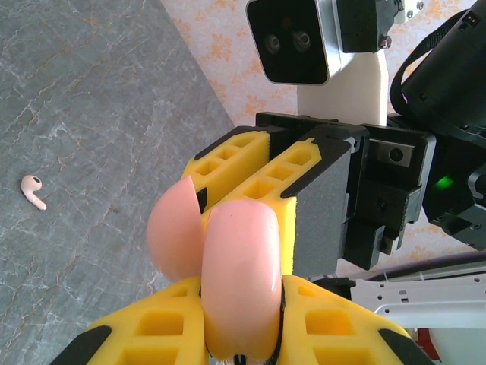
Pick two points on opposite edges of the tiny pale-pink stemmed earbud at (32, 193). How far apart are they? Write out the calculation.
Physical size ≈ 2.7 cm
Endpoints: (29, 175), (35, 206)
Apparent size = √((35 - 29)² + (206 - 175)²) = 32 px
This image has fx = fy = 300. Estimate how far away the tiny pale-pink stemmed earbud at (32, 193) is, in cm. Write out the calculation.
Distance = focal length · physical size / apparent size = 300 · 2.7 / 32 = 25.3 cm
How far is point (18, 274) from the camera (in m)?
0.24
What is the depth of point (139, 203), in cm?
36.2
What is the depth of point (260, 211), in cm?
7.7
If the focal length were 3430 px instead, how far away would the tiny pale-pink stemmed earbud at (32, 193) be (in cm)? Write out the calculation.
Distance = focal length · physical size / apparent size = 3430 · 2.7 / 32 = 289.4 cm
